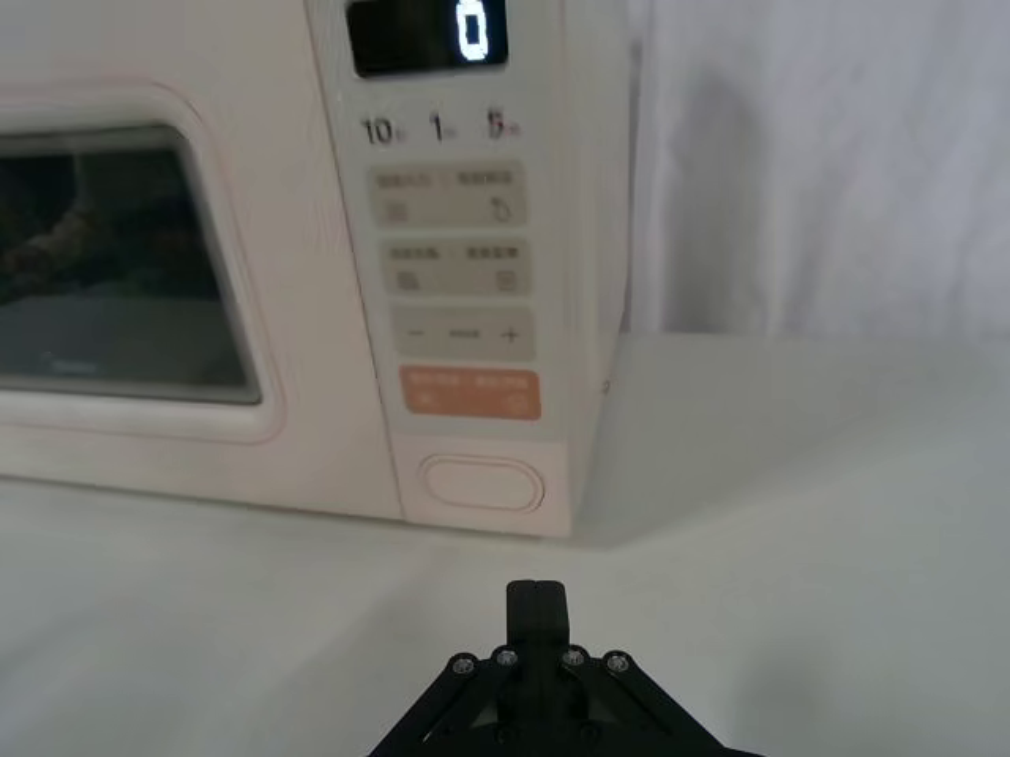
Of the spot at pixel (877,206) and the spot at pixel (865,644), the spot at pixel (865,644) is lower.
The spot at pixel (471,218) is 6.4 in above the table.
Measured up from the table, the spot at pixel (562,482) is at 1.9 in.
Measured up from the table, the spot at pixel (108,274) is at 5.4 in.
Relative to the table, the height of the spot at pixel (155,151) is 7.4 in.
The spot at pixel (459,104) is 7.8 in above the table.
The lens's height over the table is 8.5 in.
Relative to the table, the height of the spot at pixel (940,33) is 8.0 in.
